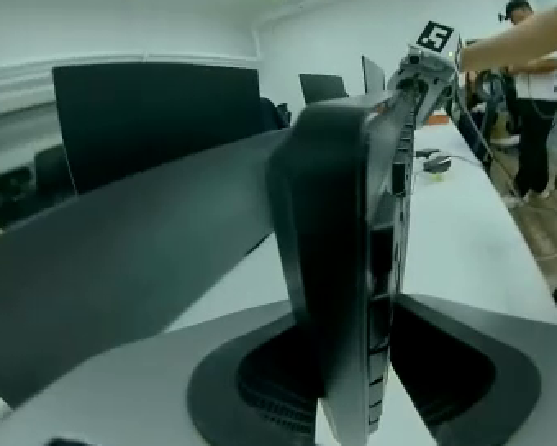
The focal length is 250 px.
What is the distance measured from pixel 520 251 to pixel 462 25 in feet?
12.763

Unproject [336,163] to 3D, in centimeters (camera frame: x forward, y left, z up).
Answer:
(5.1, -1.2, 1.3)

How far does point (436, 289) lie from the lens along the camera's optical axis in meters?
0.336

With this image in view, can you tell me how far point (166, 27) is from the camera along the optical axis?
2868 mm

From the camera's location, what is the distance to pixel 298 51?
11.915 feet

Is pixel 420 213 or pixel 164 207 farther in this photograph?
pixel 420 213

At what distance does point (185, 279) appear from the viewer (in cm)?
46.7

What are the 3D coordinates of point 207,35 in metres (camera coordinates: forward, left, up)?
(3.404, 1.343, 2.914)

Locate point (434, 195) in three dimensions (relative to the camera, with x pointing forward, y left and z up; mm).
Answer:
(607, -441, 66)

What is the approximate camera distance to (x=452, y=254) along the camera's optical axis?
385mm

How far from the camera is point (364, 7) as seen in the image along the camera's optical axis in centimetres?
274.3

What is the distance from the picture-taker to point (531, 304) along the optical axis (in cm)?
23.1

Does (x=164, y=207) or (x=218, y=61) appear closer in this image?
(x=164, y=207)

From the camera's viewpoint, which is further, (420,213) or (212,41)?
(212,41)

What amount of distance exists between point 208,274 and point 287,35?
4.577m

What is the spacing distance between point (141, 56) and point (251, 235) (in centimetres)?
332.7

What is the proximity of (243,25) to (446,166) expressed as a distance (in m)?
4.915

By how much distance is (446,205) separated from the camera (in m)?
0.541

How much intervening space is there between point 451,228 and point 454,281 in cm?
17.4

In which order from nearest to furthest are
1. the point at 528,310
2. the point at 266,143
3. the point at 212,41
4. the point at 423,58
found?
the point at 528,310 → the point at 423,58 → the point at 266,143 → the point at 212,41

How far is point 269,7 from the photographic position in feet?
11.749

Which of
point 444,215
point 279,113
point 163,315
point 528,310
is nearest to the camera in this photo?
point 528,310

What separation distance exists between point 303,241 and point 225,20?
502.8 cm
